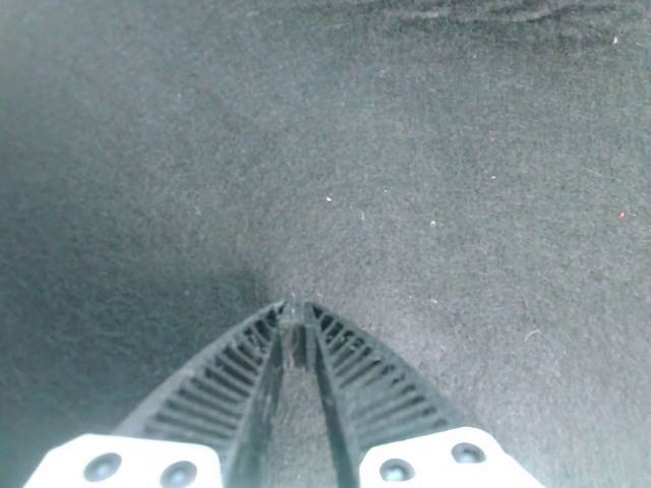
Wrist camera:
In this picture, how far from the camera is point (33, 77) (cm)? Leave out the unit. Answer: 13.4
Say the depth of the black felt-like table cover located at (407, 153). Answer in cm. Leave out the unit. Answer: 14.6
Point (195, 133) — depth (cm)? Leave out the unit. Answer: 13.9
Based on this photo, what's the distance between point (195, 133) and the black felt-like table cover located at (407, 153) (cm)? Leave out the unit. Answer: 6.5
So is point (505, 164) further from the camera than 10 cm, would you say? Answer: Yep
